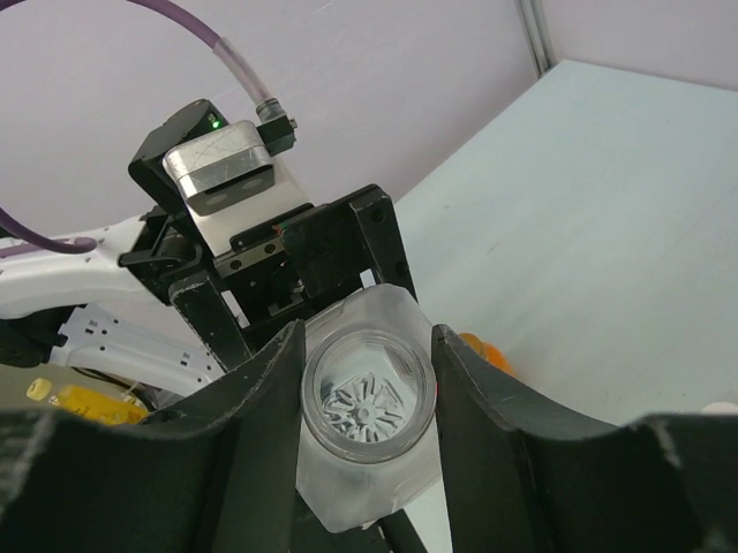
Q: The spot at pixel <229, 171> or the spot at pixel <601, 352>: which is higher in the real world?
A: the spot at pixel <229, 171>
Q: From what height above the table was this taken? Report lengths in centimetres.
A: 50.7cm
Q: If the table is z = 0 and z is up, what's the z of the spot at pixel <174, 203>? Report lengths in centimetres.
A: 40.4cm
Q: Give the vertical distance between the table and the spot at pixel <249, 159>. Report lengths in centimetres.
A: 43.1cm
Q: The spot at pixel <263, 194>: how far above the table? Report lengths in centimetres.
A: 40.4cm
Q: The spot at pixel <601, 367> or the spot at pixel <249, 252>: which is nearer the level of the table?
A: the spot at pixel <601, 367>
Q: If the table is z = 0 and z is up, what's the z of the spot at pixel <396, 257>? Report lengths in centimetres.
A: 34.1cm
